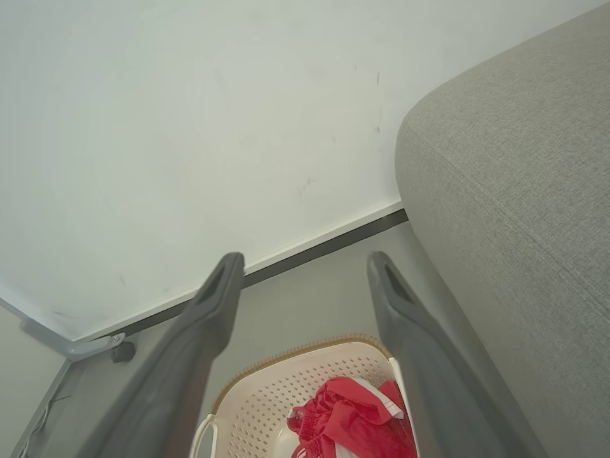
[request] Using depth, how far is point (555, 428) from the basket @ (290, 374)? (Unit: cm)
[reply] 36.1 centimetres
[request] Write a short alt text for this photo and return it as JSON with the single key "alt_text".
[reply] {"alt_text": "Two gripper fingers above a cream laundry basket holding red and white fabric, beside a grey upholstered piece of furniture and a white wall."}
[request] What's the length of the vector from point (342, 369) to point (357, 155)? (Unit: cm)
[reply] 44.1 centimetres
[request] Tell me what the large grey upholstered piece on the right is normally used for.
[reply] Sitting or lounging on
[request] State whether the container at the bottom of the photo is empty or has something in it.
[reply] Has something in it
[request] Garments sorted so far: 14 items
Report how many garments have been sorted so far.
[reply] 14 items
